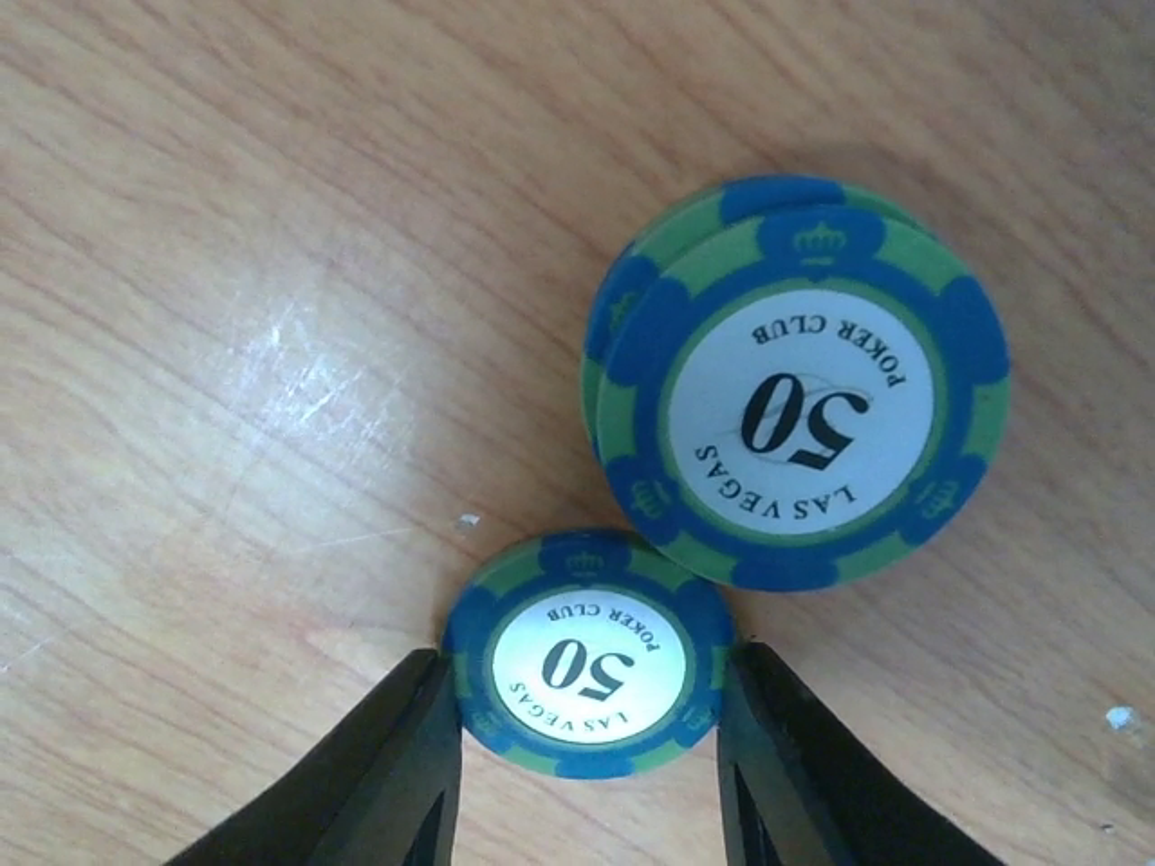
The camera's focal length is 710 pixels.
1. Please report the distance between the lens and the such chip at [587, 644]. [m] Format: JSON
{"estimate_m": 0.086}
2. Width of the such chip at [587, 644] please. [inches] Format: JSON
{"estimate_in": 1.3}
